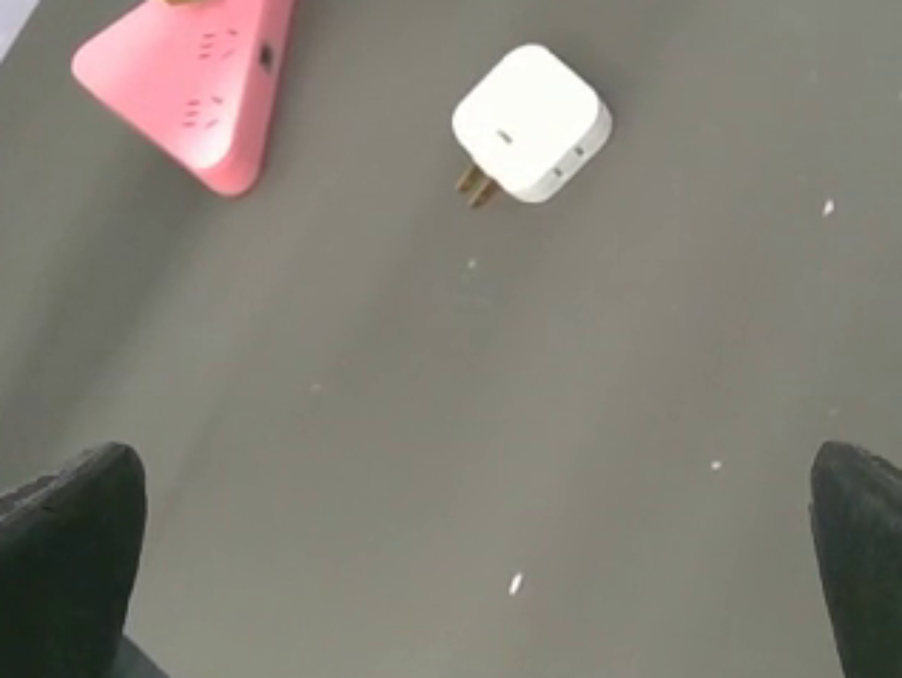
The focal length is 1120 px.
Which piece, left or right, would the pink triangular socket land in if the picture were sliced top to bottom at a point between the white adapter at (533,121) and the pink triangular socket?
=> left
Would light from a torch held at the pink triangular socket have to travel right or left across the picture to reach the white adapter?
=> right
